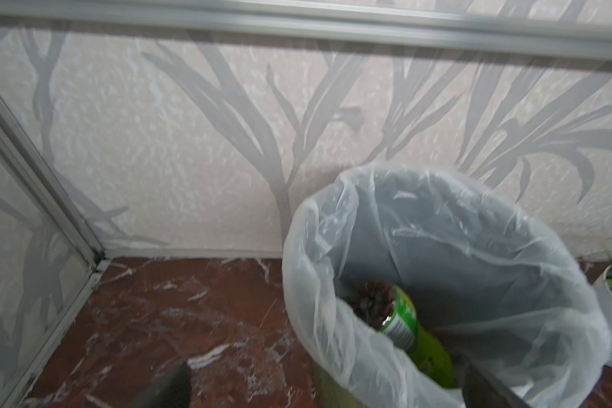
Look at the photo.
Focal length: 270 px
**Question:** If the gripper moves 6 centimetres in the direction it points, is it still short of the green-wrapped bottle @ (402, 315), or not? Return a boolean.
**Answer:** True

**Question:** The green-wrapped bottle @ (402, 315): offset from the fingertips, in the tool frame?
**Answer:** Right: 7.3 centimetres, then down: 9.9 centimetres, then forward: 13.1 centimetres

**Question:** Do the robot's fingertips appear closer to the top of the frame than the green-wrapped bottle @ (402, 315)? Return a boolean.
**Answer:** False

